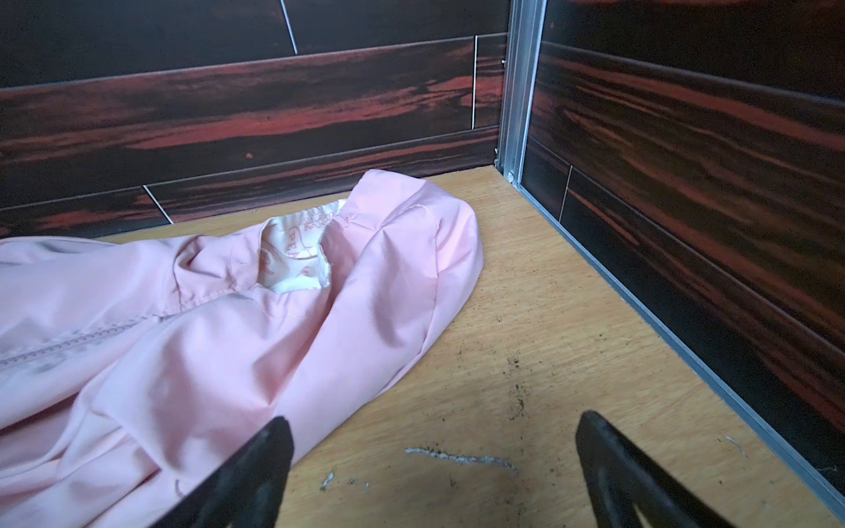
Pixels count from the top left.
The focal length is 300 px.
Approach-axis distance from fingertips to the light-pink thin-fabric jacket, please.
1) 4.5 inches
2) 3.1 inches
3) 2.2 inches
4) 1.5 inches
2) 3.1 inches
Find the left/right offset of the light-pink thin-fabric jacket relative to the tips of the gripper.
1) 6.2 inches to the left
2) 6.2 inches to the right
1) 6.2 inches to the left
